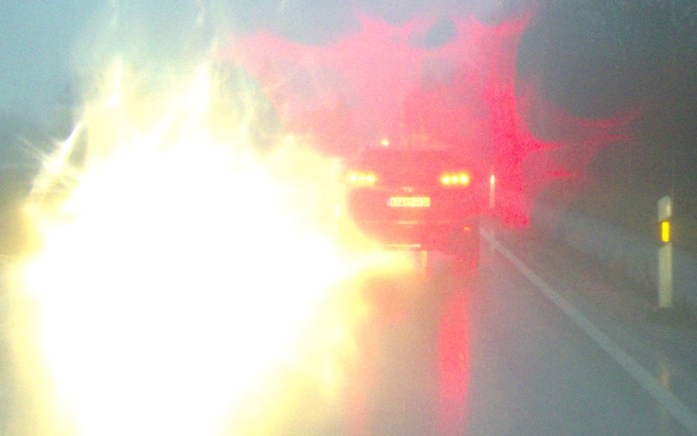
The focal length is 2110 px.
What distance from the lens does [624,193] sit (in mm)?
20098

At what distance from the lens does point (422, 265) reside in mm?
24746

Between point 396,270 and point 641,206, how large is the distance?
5.02 m

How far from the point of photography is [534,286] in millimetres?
24535

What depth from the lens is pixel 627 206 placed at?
66.1 ft

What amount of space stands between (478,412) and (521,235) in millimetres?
2104

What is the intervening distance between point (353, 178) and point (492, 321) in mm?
2292

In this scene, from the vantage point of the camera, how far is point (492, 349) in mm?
24400

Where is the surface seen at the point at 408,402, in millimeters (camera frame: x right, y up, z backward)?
(692, -2116, -24440)

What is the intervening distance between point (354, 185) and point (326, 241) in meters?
0.73

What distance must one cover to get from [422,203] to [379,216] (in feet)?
1.75

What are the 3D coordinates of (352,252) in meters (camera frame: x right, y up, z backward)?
(0.05, -0.39, -24.50)

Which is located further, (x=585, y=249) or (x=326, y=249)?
(x=326, y=249)

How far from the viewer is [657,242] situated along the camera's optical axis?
2011 cm

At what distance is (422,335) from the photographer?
964 inches

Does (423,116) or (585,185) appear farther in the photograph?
(423,116)

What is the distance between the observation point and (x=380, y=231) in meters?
24.5

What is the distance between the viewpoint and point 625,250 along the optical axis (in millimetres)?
20118

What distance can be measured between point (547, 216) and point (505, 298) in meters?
1.07

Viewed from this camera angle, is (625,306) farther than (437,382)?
No

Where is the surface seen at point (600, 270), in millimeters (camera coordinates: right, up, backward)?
(2433, -508, -20366)
